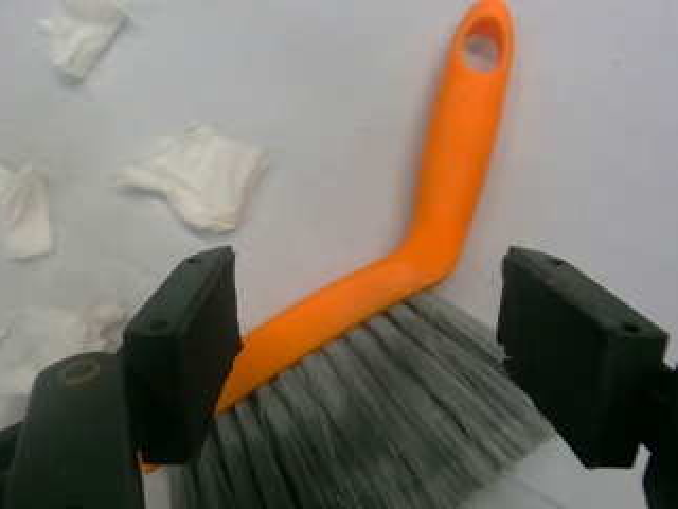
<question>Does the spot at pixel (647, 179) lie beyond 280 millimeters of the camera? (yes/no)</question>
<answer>no</answer>
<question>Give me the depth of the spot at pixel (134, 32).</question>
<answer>roughly 192 millimeters</answer>
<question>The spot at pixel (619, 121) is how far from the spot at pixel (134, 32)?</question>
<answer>roughly 199 millimeters</answer>
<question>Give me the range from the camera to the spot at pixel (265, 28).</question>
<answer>roughly 191 millimeters</answer>
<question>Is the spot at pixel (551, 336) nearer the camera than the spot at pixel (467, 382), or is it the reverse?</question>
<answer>the spot at pixel (551, 336)</answer>
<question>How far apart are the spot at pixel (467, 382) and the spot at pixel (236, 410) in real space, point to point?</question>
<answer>roughly 72 millimeters</answer>
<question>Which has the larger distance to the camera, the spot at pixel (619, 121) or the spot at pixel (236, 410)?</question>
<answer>the spot at pixel (619, 121)</answer>
